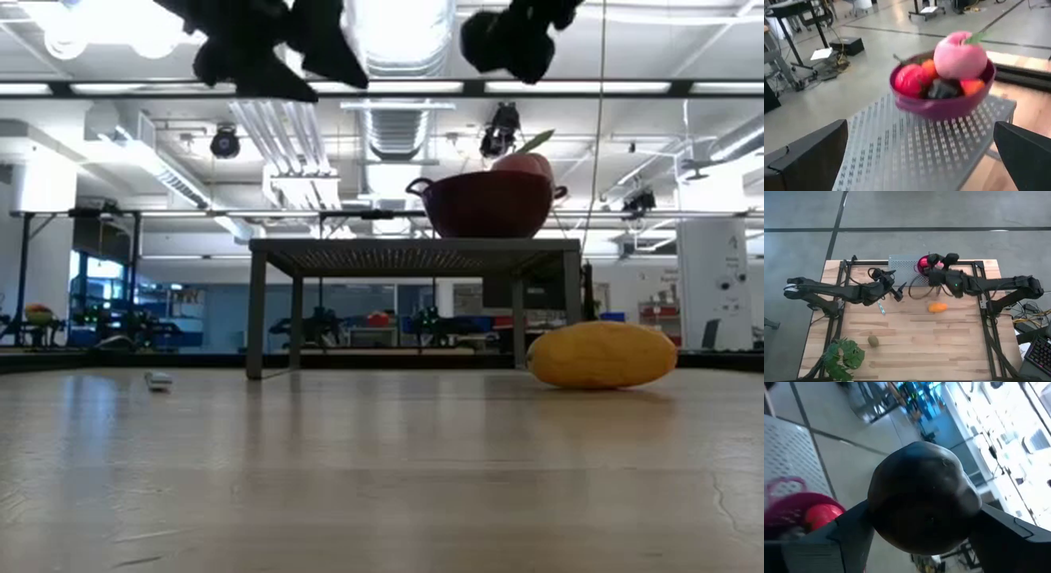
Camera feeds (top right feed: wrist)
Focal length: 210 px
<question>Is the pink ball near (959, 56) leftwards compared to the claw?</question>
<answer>no</answer>
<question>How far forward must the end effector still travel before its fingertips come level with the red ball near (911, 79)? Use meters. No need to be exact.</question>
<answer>0.18</answer>
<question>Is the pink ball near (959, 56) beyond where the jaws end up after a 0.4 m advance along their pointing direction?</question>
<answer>no</answer>
